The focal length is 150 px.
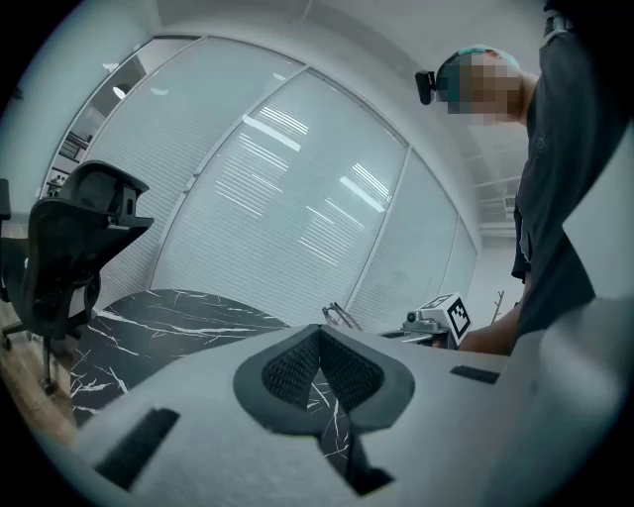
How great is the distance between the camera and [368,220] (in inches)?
35.76

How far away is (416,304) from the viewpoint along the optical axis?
113.4 centimetres

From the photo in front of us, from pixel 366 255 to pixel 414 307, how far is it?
2.420 feet

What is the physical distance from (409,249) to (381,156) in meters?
0.725

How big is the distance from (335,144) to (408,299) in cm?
126.8

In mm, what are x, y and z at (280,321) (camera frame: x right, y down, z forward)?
(-187, 350, 707)

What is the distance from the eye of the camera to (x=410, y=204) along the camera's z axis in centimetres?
104.4

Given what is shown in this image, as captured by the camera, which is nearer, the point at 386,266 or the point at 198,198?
the point at 198,198

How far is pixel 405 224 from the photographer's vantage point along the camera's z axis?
102.7cm

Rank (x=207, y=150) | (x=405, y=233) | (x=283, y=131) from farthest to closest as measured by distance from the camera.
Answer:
(x=405, y=233) > (x=283, y=131) > (x=207, y=150)

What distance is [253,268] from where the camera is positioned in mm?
695

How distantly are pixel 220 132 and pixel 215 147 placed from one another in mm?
97

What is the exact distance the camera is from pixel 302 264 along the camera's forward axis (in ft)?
2.558

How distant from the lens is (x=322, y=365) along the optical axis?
0.319ft

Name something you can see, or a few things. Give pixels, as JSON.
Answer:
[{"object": "glasses", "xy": [337, 316]}]

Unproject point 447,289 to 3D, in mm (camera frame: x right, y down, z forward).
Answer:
(1434, 413, 1329)

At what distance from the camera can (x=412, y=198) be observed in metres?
1.051

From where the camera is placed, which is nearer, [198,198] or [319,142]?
[198,198]
